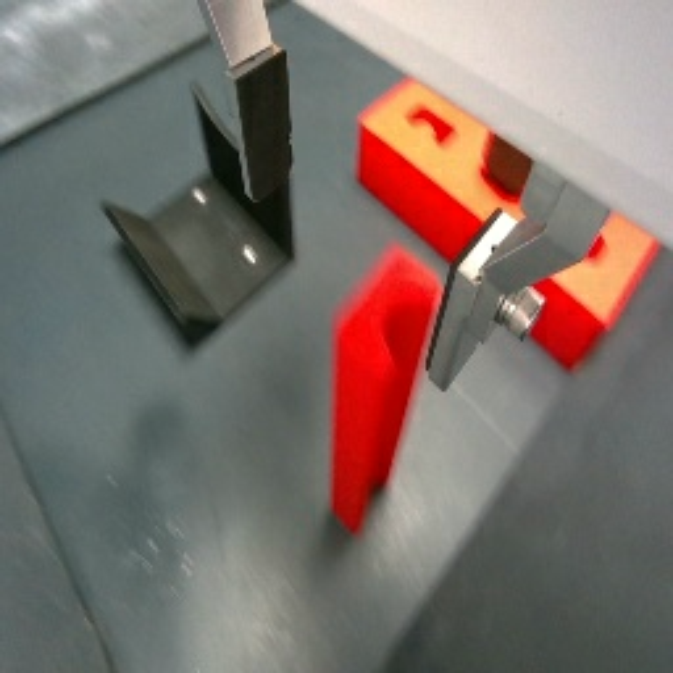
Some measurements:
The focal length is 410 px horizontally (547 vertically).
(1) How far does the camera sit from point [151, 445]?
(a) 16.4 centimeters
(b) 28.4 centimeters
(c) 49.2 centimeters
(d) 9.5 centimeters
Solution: b
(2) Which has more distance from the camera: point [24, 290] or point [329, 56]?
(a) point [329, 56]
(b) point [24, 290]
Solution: a
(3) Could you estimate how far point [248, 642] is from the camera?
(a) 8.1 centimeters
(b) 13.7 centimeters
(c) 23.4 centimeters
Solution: c
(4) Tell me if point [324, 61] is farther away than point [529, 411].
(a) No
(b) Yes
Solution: b
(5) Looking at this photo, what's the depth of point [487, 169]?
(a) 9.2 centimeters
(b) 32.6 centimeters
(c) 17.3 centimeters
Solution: b
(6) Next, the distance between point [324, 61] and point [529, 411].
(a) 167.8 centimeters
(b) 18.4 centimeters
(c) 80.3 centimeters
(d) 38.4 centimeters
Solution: d
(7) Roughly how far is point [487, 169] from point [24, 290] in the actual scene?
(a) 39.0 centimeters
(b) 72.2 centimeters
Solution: a
